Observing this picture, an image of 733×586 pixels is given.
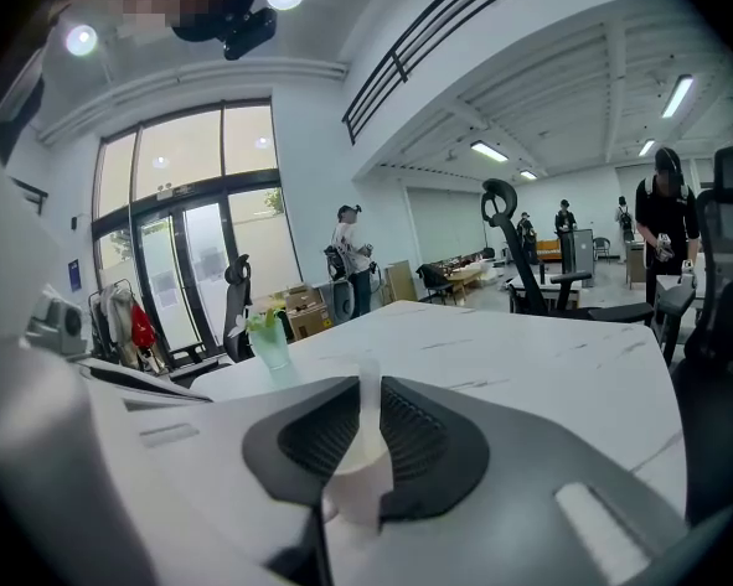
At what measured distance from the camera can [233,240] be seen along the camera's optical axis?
2.527m

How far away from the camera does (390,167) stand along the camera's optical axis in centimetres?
329.2

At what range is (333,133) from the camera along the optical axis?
279.1 centimetres

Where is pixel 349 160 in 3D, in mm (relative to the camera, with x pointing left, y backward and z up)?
(312, -2846, 2314)

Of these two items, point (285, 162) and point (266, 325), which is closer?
point (266, 325)

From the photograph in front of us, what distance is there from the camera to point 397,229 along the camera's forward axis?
138.65 inches

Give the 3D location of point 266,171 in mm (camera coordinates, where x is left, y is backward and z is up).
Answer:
(1685, -2573, 2012)

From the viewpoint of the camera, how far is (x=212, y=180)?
2.221 m

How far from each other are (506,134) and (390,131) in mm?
2114

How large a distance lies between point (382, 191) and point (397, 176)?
52.3 centimetres

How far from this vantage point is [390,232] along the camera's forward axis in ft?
11.352

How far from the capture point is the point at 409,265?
3688mm

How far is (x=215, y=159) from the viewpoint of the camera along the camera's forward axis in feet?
7.153

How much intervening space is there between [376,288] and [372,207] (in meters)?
1.500

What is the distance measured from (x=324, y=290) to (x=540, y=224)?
557.2 cm

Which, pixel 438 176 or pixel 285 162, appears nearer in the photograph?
pixel 285 162

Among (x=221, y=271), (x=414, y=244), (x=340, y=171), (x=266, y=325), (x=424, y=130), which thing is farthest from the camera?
(x=414, y=244)

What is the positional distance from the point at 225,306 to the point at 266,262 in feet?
3.169

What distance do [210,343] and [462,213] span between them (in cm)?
599.7

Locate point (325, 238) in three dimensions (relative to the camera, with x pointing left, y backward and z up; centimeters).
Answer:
(68.5, -301.7, 90.9)

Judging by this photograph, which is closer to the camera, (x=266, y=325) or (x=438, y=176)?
(x=266, y=325)

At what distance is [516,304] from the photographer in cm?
71.5

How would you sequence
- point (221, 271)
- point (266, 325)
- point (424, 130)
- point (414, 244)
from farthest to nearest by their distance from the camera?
point (414, 244)
point (221, 271)
point (424, 130)
point (266, 325)
